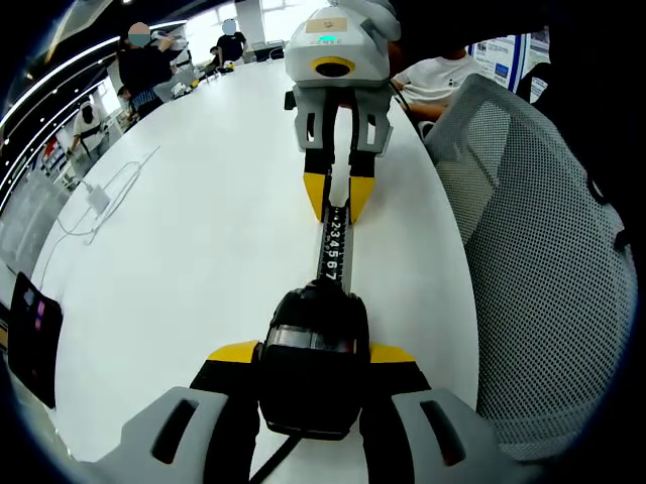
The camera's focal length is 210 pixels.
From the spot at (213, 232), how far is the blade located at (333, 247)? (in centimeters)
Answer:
13.4 centimeters
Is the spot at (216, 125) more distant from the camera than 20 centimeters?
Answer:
yes
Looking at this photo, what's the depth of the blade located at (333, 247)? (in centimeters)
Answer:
19.1 centimeters
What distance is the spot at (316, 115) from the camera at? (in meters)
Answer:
0.170 meters
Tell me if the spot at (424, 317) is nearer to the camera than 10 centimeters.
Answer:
no
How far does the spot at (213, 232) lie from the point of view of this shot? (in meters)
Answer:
0.219 meters
